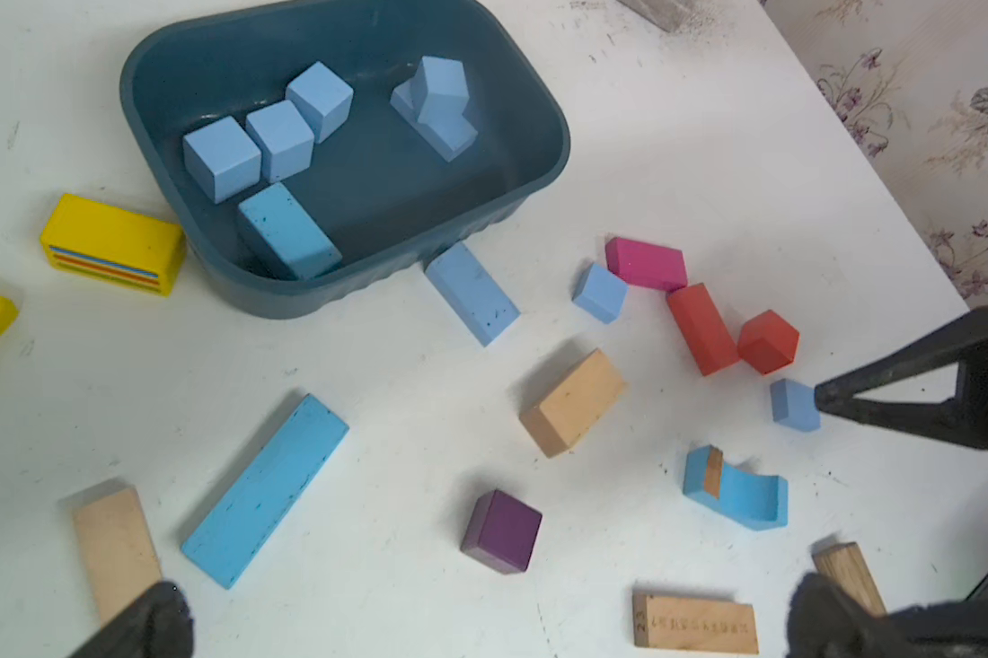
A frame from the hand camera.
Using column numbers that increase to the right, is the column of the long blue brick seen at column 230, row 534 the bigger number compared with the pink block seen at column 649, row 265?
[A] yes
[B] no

[B]

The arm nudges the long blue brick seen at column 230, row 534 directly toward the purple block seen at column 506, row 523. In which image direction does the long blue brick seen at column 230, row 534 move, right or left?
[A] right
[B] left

[A]

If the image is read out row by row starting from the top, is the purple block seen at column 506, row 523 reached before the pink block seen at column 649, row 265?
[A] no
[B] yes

[A]

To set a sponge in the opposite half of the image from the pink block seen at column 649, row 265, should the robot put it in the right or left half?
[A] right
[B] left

[B]

